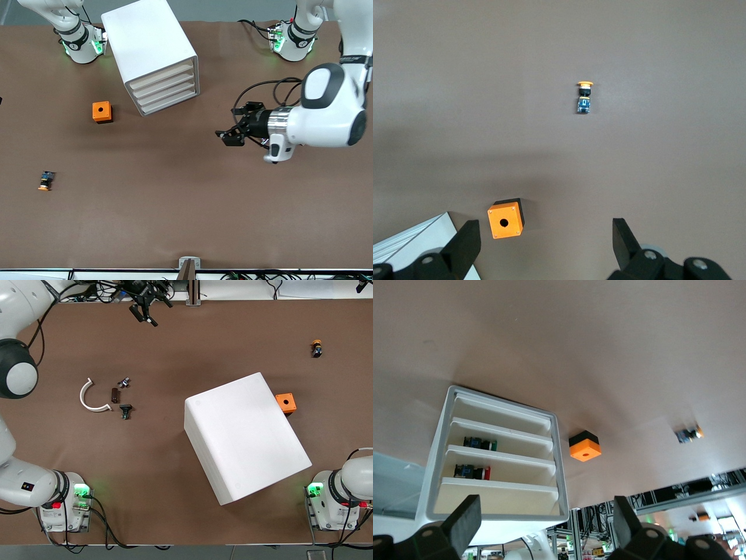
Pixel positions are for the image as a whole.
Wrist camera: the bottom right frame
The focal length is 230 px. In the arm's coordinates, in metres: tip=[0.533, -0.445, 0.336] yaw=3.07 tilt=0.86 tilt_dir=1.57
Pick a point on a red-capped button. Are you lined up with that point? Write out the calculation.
Red-capped button: pixel (473, 471)
Spot straight below the gripper: (535, 289)
Error right in the image ≈ -0.180 m
Error up in the image ≈ -0.313 m
Image right, in the arm's axes = (cos(yaw), sin(yaw)) = (cos(3.07), sin(3.07)) = (-0.997, 0.072)
Image up, in the arm's axes = (-sin(yaw), cos(yaw)) = (-0.072, -0.997)
Move = error right * image right + error up * image up = -0.180 * (-0.997, 0.072) + (-0.313) * (-0.072, -0.997) = (0.202, 0.299) m
Goal = tip + move = (0.533, -0.445) + (0.202, 0.299) = (0.735, -0.146) m
Length of the move = sqrt(0.202^2 + 0.299^2) = 0.361 m
Lined up (within 0.02 m)? 0.361 >= 0.02, so no
